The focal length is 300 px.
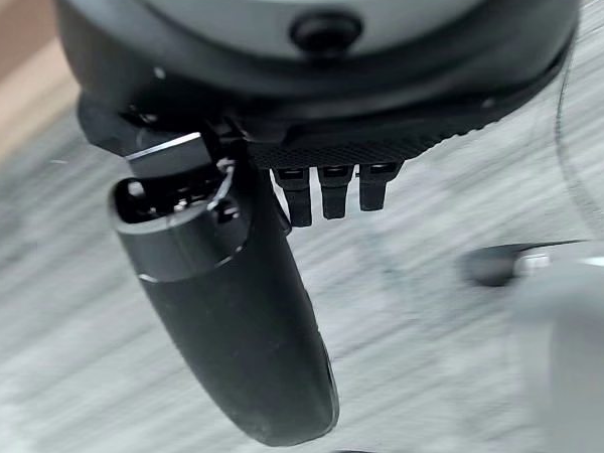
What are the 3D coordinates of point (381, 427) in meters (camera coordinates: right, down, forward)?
(0.146, 0.373, 0.559)

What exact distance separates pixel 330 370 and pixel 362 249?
0.517 meters

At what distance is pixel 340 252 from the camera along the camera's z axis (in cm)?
61.7

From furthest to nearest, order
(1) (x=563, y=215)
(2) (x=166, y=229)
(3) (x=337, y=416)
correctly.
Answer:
(1) (x=563, y=215) → (3) (x=337, y=416) → (2) (x=166, y=229)

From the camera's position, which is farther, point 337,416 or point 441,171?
point 441,171

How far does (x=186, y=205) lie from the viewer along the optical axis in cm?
6.3

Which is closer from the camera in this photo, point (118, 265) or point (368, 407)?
point (368, 407)

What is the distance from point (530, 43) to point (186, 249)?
0.236ft

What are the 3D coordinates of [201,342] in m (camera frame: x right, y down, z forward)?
(-0.025, 0.029, 0.074)

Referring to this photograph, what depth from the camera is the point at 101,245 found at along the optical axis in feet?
2.459

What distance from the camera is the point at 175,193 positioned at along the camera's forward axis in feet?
0.213

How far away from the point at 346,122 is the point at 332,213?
104 mm

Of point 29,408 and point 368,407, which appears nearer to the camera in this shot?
point 368,407

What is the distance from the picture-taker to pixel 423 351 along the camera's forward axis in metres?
0.561

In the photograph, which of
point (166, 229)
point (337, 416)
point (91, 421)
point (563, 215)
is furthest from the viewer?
point (91, 421)

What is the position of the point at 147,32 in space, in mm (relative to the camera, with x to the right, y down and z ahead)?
(-22, -28, 44)

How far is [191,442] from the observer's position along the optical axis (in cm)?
63.0

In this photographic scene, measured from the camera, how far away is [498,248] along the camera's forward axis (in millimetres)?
542

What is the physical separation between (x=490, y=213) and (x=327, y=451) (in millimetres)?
541

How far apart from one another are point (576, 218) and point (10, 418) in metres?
1.373

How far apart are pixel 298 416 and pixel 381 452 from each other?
0.603 metres

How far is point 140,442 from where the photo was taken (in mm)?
657

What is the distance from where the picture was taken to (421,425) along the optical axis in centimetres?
54.5
